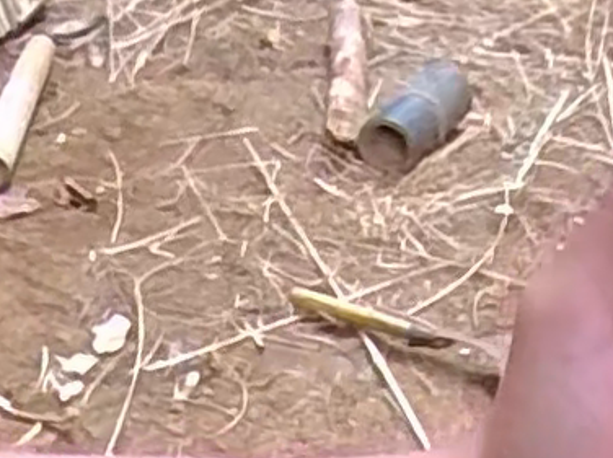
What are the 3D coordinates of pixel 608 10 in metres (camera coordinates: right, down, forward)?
(0.588, -0.424, 2.065)

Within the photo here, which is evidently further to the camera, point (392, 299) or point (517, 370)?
point (392, 299)

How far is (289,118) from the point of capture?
1.75 meters

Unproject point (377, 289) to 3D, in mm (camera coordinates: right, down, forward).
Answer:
(88, 75, 1310)

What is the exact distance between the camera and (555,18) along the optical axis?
2.05m

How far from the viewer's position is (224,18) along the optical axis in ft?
7.39

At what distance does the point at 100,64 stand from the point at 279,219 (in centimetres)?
80.9

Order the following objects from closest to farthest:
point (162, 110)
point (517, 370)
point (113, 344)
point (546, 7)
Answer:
point (517, 370)
point (113, 344)
point (162, 110)
point (546, 7)

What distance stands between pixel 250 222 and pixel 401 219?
216mm

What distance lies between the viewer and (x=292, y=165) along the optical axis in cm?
166.6

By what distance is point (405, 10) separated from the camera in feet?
7.38

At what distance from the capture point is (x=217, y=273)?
1351 mm

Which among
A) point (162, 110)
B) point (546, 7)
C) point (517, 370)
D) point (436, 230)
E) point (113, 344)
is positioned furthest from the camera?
point (546, 7)

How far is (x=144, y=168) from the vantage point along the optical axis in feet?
5.38

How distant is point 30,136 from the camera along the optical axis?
1767 millimetres

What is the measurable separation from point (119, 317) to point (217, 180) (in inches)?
15.61

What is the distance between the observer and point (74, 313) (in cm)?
126.3

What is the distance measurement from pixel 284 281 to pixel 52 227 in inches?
15.61

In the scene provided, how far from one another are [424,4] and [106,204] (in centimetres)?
100.5

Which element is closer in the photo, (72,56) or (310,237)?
(310,237)

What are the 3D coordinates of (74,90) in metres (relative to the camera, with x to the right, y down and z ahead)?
(-0.426, -0.253, 1.989)

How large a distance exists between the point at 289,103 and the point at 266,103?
0.129 feet

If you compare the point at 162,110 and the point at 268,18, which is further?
the point at 268,18
